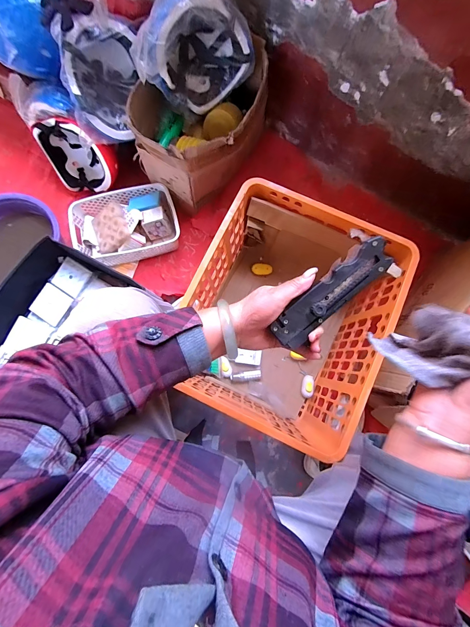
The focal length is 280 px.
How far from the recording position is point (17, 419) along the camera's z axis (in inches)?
8.59

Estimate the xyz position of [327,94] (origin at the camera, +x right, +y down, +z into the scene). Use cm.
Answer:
(24.1, -56.9, 71.7)

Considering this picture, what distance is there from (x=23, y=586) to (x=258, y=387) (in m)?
0.655

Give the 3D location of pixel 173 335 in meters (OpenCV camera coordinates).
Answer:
(-0.067, 0.024, 0.300)

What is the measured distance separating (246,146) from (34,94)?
22.11 inches

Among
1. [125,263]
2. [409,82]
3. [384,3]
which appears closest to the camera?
[384,3]

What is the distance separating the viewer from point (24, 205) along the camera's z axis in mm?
798

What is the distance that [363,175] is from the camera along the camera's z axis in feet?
2.906

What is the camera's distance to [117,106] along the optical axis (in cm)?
73.6

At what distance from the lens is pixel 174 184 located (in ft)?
2.545

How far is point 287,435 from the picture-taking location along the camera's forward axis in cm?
50.8

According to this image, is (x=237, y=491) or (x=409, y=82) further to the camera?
(x=409, y=82)

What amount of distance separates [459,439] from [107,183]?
3.180ft

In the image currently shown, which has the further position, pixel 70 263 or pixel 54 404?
pixel 70 263

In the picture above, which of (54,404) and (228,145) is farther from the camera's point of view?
(228,145)

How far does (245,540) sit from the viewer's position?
0.234 m

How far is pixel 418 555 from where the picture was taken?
0.793 feet

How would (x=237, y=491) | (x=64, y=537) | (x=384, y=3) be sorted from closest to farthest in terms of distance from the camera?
(x=64, y=537), (x=237, y=491), (x=384, y=3)

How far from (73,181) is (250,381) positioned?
2.761 ft

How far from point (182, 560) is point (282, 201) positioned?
610 millimetres

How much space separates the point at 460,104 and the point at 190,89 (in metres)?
0.612

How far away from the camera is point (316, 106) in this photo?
763 millimetres

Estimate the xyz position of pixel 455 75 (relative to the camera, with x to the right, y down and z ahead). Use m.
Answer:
(0.436, -0.471, 0.547)
